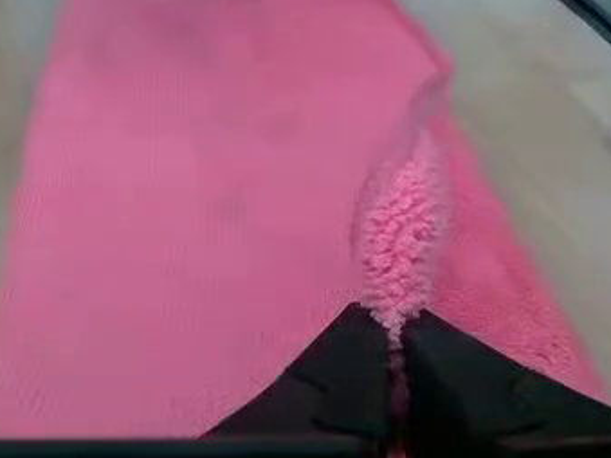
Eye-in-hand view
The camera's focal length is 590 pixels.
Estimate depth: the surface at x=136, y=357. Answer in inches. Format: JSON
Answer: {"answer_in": 7}
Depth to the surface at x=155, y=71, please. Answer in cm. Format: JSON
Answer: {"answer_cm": 26}
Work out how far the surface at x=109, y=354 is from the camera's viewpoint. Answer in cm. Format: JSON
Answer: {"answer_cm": 17}
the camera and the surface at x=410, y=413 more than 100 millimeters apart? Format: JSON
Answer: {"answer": false}
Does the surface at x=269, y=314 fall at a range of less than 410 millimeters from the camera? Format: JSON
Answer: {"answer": true}
